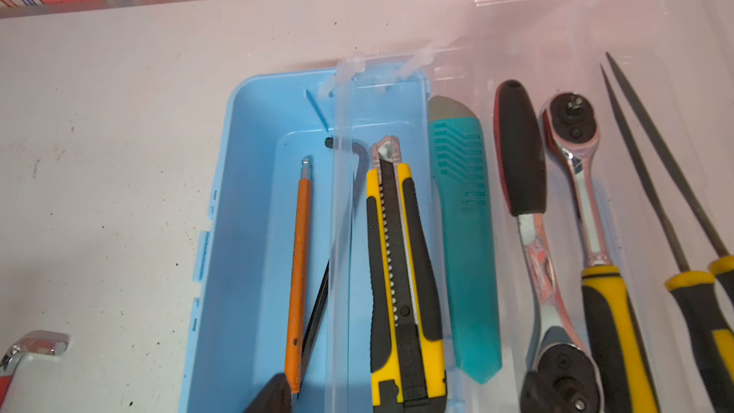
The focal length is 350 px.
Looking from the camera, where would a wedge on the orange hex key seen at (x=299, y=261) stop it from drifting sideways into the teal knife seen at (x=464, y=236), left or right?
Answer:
right
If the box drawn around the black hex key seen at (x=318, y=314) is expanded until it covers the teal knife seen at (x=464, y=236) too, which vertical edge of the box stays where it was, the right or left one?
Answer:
left
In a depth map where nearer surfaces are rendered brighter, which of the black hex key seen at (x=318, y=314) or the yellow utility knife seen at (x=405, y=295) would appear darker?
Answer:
the black hex key
